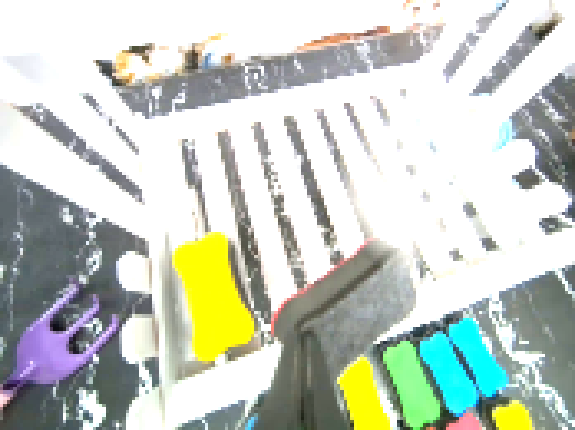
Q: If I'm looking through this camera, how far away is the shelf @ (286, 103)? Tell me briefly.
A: 21.6 cm, roughly.
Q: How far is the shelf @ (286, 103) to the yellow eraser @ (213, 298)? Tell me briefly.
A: My estimate is 16.3 cm.
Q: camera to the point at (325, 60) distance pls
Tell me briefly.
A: I'd say 42.6 cm.
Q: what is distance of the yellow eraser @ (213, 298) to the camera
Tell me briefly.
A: The yellow eraser @ (213, 298) sits about 15.4 cm away.
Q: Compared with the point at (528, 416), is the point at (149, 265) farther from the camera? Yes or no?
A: no
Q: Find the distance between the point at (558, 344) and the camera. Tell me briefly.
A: 27.8 cm.
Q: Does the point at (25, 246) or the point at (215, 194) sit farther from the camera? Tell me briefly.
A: I'd go with the point at (25, 246).
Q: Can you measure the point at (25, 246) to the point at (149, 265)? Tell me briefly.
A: I'd say 27.7 cm.
